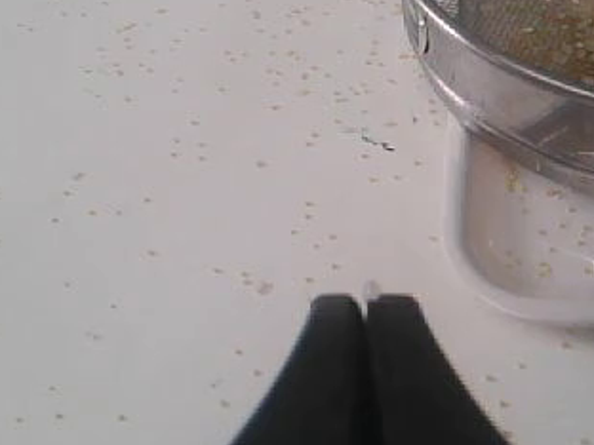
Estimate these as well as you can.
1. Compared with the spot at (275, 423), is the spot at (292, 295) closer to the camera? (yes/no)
No.
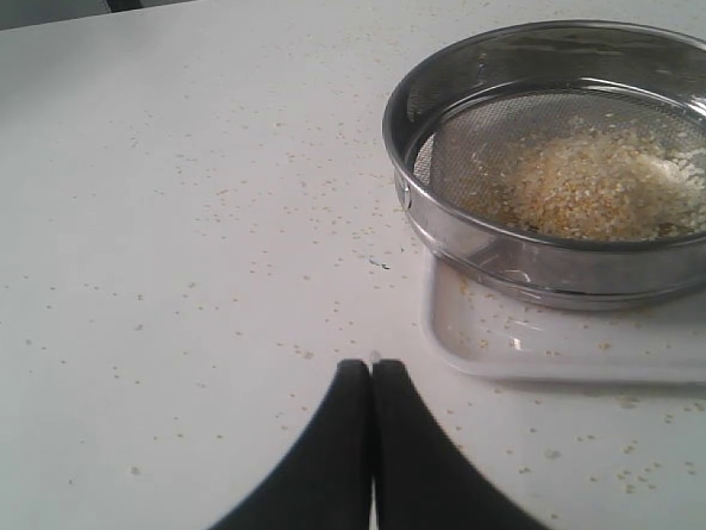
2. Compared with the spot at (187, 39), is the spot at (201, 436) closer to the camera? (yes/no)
Yes.
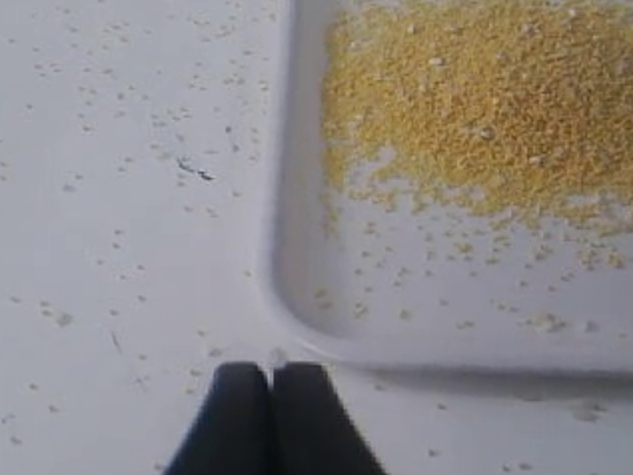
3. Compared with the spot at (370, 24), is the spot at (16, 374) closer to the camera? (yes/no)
Yes.
